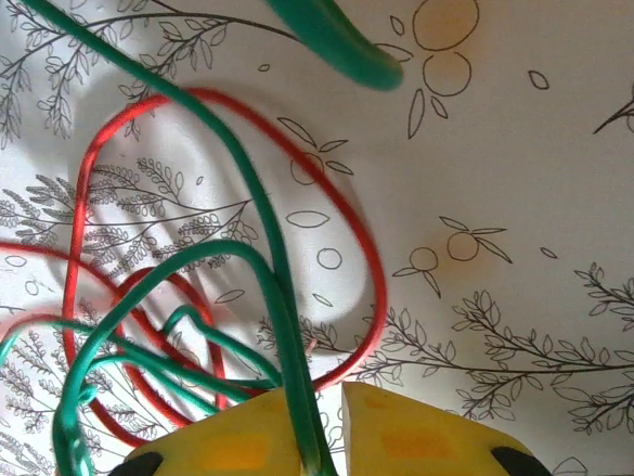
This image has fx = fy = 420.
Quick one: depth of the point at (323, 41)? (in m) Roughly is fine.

It's roughly 0.09 metres from the lens.

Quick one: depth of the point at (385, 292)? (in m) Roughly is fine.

It's roughly 0.10 metres from the lens.

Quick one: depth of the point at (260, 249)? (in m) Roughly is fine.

It's roughly 0.11 metres from the lens.

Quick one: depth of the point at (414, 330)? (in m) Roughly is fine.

It's roughly 0.10 metres from the lens.

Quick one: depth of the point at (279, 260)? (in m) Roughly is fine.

It's roughly 0.10 metres from the lens.

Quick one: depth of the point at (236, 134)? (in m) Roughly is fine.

It's roughly 0.11 metres from the lens.

